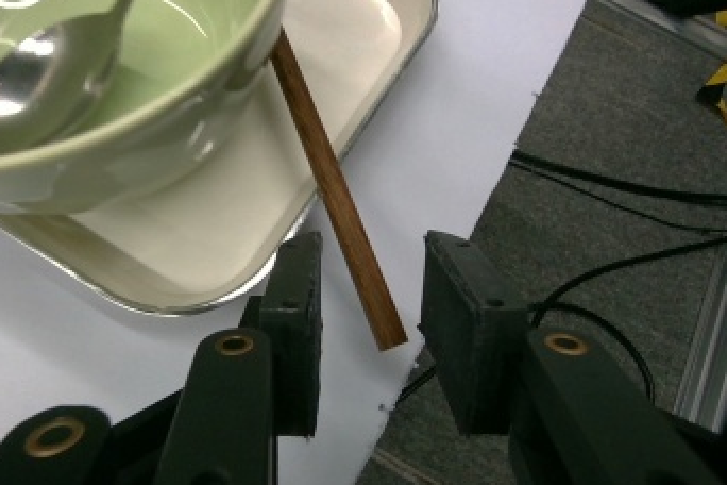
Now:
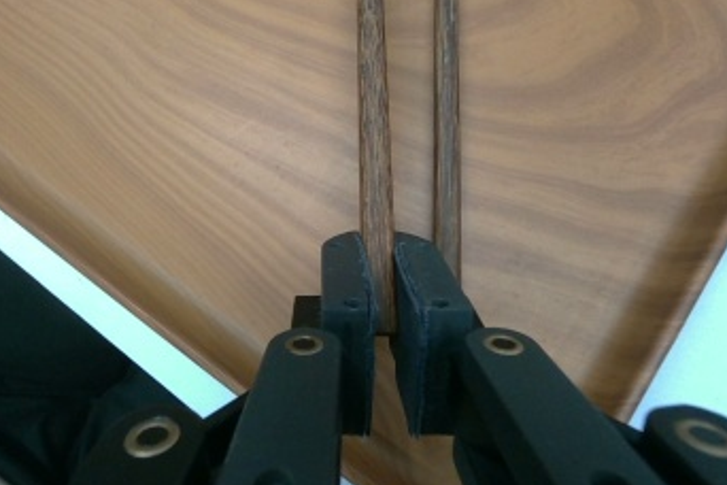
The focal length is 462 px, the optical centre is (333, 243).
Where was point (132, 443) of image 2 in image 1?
on the gripper
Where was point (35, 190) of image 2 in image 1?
out of view
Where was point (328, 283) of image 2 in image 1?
on the gripper
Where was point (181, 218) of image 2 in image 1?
out of view
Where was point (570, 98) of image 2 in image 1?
out of view
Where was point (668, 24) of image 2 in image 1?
out of view
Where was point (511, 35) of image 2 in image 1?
out of view
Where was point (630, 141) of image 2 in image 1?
out of view
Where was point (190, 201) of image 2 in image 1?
out of view
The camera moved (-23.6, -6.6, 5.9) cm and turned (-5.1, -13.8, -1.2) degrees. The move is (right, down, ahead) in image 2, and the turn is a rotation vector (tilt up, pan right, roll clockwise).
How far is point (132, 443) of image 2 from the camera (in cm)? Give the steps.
Match in image 1: it moves with the camera, so can't triangulate
Depth by eye: about 5.5 cm
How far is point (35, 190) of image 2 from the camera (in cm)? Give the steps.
Match in image 1: out of view, so can't triangulate
Depth by eye: about 14.0 cm
